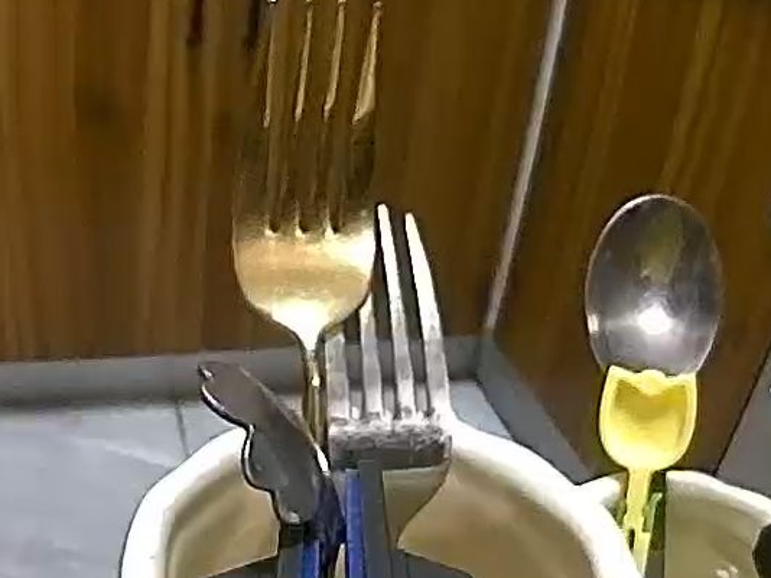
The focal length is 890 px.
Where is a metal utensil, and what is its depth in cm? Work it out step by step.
Location: (308, 151)
Edges: (232, 220), (371, 227)
Span in pixels = sqrt((371 - 232)^2 + (227 - 220)^2) = 139 px
Real span ≈ 2.5 cm
Depth = focal length * real span / span in pixels = 890 * 2.5 / 139 = 16.0 cm
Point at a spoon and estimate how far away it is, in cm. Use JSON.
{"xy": [653, 273], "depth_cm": 20.7}
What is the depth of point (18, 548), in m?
0.931
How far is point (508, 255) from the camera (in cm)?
119.1
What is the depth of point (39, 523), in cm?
97.0
